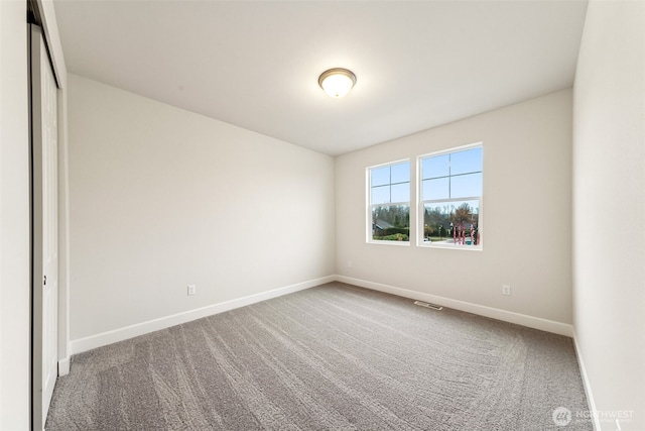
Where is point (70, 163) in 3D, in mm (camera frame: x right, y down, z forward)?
(-2348, -487, 2232)

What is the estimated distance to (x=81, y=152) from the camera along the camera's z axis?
229 cm

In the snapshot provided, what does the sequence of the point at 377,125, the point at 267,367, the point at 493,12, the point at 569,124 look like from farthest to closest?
the point at 377,125
the point at 569,124
the point at 267,367
the point at 493,12

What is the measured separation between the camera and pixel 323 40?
1.86 meters

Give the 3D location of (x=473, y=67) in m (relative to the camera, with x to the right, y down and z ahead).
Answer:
(1.35, -1.33, 2.15)

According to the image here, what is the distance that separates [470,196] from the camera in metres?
3.25

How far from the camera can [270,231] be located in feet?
12.6

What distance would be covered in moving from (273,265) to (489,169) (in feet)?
10.9

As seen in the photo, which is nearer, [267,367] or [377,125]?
[267,367]

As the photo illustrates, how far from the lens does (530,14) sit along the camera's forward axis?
5.33 ft

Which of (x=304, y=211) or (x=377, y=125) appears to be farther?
(x=304, y=211)

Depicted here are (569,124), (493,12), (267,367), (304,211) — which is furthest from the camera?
(304,211)

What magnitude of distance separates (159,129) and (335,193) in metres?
3.09

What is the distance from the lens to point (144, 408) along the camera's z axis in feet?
5.25

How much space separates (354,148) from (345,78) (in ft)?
7.55

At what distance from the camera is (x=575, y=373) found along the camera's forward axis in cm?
190

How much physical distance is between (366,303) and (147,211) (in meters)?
3.04

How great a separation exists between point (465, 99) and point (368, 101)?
3.57 ft

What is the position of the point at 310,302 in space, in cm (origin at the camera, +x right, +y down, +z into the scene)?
(-17, 130, 359)

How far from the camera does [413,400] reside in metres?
1.66

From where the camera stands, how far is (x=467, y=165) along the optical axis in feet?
10.9

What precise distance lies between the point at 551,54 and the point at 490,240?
6.44 ft

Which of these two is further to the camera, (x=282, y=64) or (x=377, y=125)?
(x=377, y=125)
